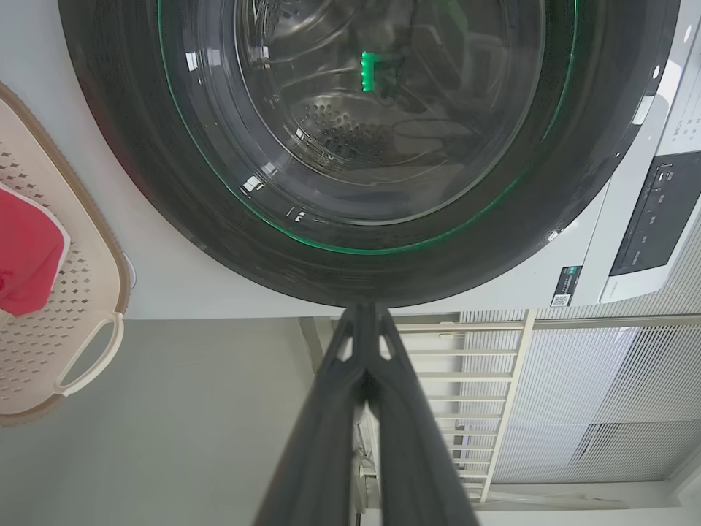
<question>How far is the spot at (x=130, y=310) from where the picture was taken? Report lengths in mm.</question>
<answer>around 495 mm</answer>
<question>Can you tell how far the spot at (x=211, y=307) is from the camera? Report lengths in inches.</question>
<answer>around 18.6 in</answer>
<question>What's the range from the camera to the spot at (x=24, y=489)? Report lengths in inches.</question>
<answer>around 17.2 in</answer>
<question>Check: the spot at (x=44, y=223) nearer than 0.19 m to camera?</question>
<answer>no</answer>
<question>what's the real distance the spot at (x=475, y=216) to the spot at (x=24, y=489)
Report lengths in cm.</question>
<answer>around 63.2 cm</answer>
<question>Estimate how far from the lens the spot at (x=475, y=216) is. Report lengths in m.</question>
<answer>around 0.366 m</answer>
